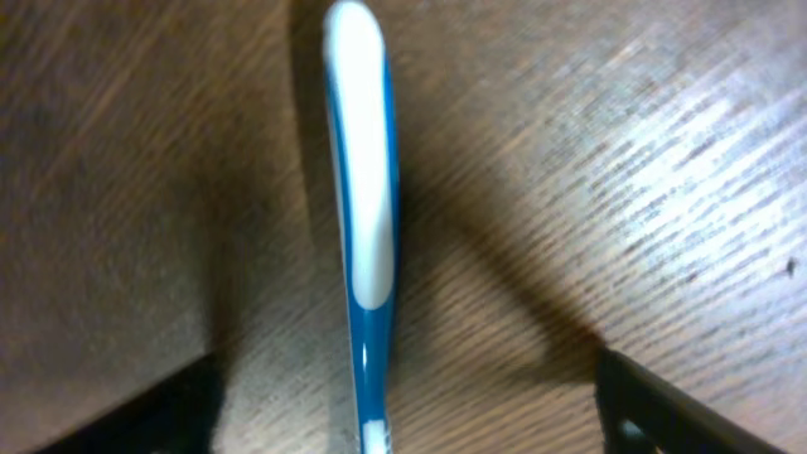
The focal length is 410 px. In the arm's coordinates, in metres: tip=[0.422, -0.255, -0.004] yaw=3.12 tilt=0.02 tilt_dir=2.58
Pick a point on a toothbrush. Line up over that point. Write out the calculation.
Toothbrush: at (357, 63)
Going straight down, the gripper lands at: (398, 368)
Error right in the image ≈ -0.006 m
Error up in the image ≈ 0.068 m
Image right, in the arm's axes = (cos(yaw), sin(yaw)) = (cos(3.12), sin(3.12)) = (-1.000, 0.022)
Image up, in the arm's axes = (-sin(yaw), cos(yaw)) = (-0.022, -1.000)
Move = error right * image right + error up * image up = -0.006 * (-1.000, 0.022) + 0.068 * (-0.022, -1.000) = (0.005, -0.068) m
Goal = tip + move = (0.422, -0.255) + (0.005, -0.068) = (0.427, -0.323) m
Distance to move = sqrt(0.005^2 + (-0.068)^2) = 0.068 m
Already lined up (within 0.02 m)? 0.068 >= 0.02, so no
